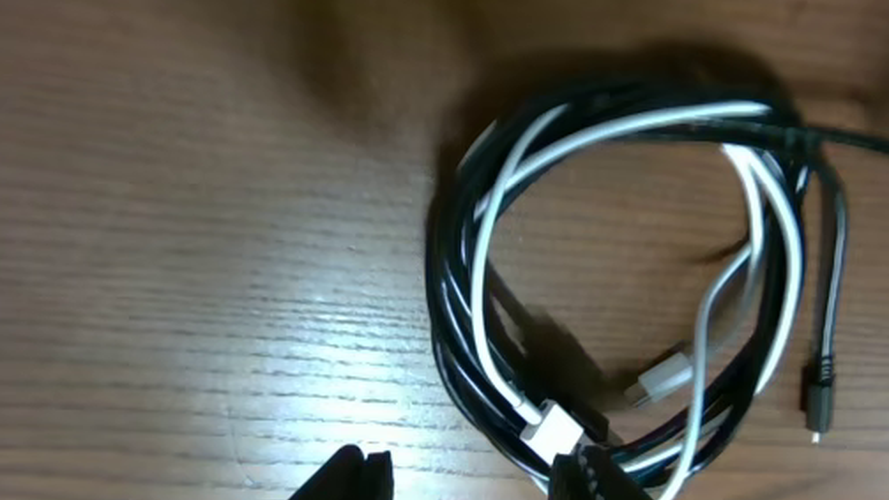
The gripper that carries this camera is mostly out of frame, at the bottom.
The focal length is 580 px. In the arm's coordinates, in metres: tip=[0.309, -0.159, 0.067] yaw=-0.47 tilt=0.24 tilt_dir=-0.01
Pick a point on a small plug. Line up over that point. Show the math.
Small plug: at (819, 370)
Going straight down, the gripper lands at: (412, 301)
Error right in the image ≈ 0.142 m
Error up in the image ≈ -0.035 m
Image right, in the arm's axes = (cos(yaw), sin(yaw)) = (cos(-0.47), sin(-0.47)) = (0.892, -0.453)
Image up, in the arm's axes = (-sin(yaw), cos(yaw)) = (0.453, 0.892)
Move = error right · image right + error up · image up = 0.142 · (0.892, -0.453) + (-0.035) · (0.453, 0.892) = (0.111, -0.096) m
Goal = tip + move = (0.309, -0.159) + (0.111, -0.096) = (0.420, -0.255) m
Distance to move = √(0.111² + (-0.096)²) = 0.147 m
Lined up already (within 0.02 m)? 0.147 ≥ 0.02, so no
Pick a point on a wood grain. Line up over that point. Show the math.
Wood grain: at (179, 113)
Going straight down, the gripper lands at: (412, 301)
Error right in the image ≈ -0.054 m
Error up in the image ≈ 0.053 m
Image right, in the arm's axes = (cos(yaw), sin(yaw)) = (cos(-0.47), sin(-0.47)) = (0.892, -0.453)
Image up, in the arm's axes = (-sin(yaw), cos(yaw)) = (0.453, 0.892)
Move = error right · image right + error up · image up = -0.054 · (0.892, -0.453) + 0.053 · (0.453, 0.892) = (-0.024, 0.072) m
Goal = tip + move = (0.309, -0.159) + (-0.024, 0.072) = (0.285, -0.087) m
Distance to move = √((-0.024)² + 0.072²) = 0.076 m
Lined up already (within 0.02 m)? 0.076 ≥ 0.02, so no
